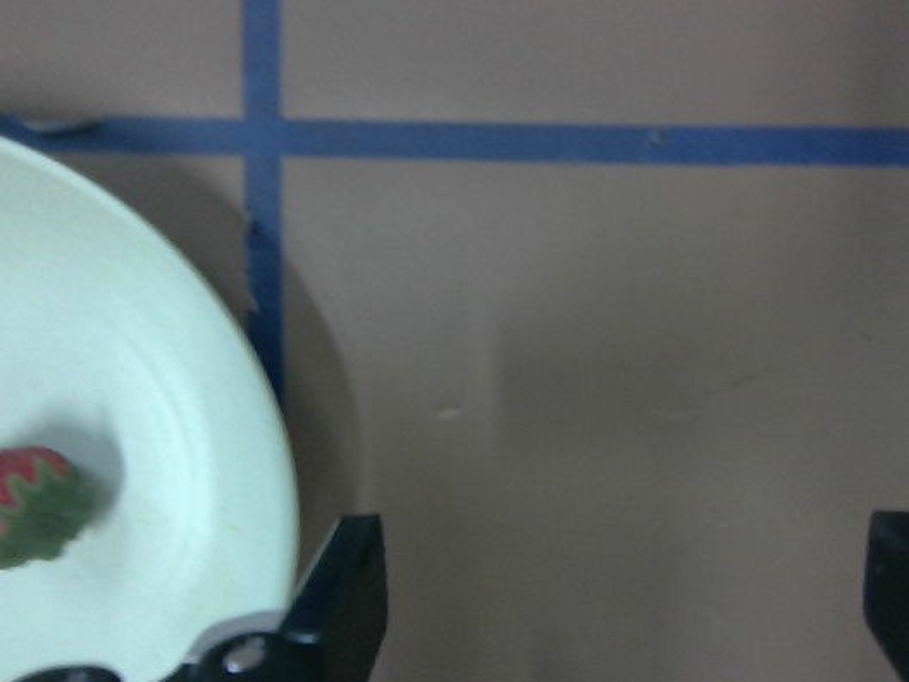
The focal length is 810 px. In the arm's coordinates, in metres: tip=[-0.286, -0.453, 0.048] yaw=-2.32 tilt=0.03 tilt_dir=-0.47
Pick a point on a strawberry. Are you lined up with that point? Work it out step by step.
Strawberry: pixel (47, 503)
Going straight down, the gripper lands at: (614, 448)
Offset right in the picture ≈ -0.152 m
Offset up in the picture ≈ -0.011 m
Picture right, in the arm's axes = (cos(yaw), sin(yaw)) = (cos(-2.32), sin(-2.32)) = (-0.681, -0.732)
Picture up, in the arm's axes = (-sin(yaw), cos(yaw)) = (0.732, -0.681)
Move = offset right × picture right + offset up × picture up = -0.152 × (-0.681, -0.732) + (-0.011) × (0.732, -0.681) = (0.095, 0.119) m
Goal = tip + move = (-0.286, -0.453) + (0.095, 0.119) = (-0.191, -0.334) m
Distance to move = √(0.095² + 0.119²) = 0.152 m
Lined up (within 0.02 m)? 0.152 ≥ 0.02, so no
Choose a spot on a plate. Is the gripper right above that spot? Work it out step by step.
Plate: pixel (131, 374)
Going straight down, the gripper lands at: (614, 448)
Offset right in the picture ≈ -0.127 m
Offset up in the picture ≈ 0.023 m
Picture right, in the arm's axes = (cos(yaw), sin(yaw)) = (cos(-2.32), sin(-2.32)) = (-0.681, -0.732)
Picture up, in the arm's axes = (-sin(yaw), cos(yaw)) = (0.732, -0.681)
Move = offset right × picture right + offset up × picture up = -0.127 × (-0.681, -0.732) + 0.023 × (0.732, -0.681) = (0.103, 0.077) m
Goal = tip + move = (-0.286, -0.453) + (0.103, 0.077) = (-0.183, -0.376) m
Distance to move = √(0.103² + 0.077²) = 0.129 m
Lined up (within 0.02 m)? 0.129 ≥ 0.02, so no
